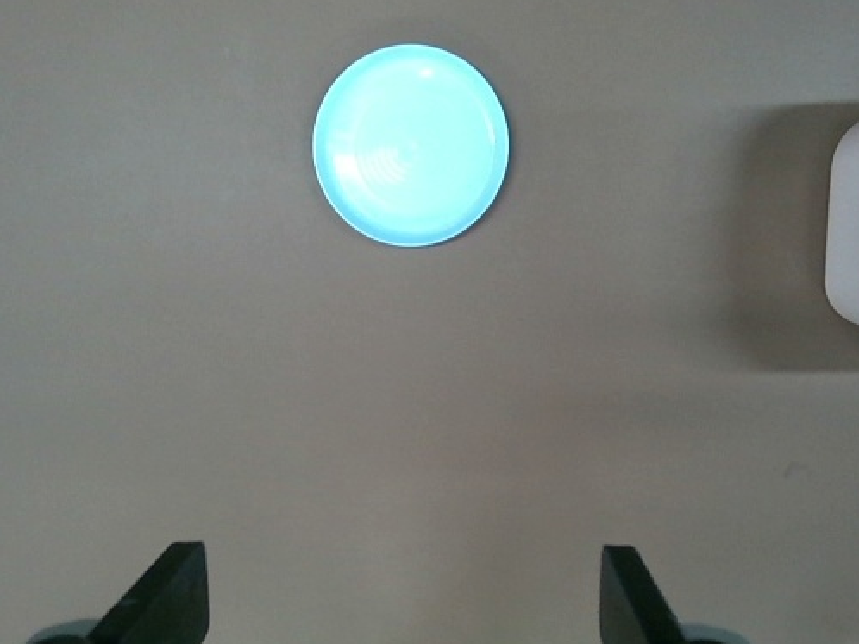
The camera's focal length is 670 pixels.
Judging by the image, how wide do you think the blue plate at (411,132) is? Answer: Approx. 0.183 m
